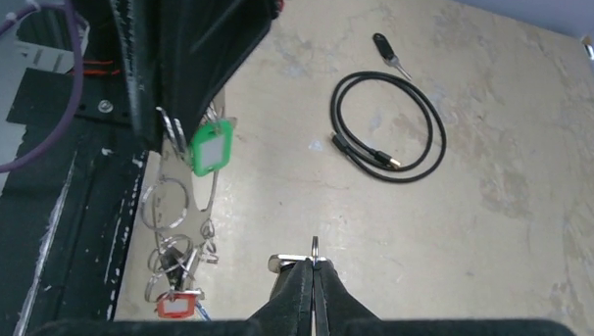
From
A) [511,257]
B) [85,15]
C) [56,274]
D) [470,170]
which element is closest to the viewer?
[56,274]

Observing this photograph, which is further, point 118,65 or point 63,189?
point 118,65

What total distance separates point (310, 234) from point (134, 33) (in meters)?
0.325

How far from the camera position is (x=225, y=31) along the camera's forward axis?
7.20 inches

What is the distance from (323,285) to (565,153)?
653 mm

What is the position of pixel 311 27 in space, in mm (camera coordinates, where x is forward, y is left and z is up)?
(594, -20, 194)

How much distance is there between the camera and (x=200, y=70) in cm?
17.1

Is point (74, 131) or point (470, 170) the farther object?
point (470, 170)

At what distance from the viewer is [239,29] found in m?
0.190

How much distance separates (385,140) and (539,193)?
9.30 inches

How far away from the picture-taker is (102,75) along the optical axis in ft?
1.509

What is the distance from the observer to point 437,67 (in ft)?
2.063

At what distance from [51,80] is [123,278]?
0.219 m

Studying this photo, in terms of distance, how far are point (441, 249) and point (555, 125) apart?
0.328m

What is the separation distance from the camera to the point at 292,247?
1.442ft

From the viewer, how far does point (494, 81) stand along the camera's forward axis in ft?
2.137

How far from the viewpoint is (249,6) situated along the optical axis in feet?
0.618

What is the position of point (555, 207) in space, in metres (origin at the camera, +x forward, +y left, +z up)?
(0.567, -0.358, -0.054)

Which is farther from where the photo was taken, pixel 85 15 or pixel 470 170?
pixel 470 170

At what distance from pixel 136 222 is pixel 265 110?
19.3cm

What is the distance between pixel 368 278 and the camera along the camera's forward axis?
445mm

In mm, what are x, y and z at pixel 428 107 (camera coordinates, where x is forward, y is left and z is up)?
(583, -183, 84)

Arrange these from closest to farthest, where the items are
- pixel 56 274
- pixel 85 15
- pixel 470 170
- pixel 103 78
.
1. pixel 56 274
2. pixel 85 15
3. pixel 103 78
4. pixel 470 170
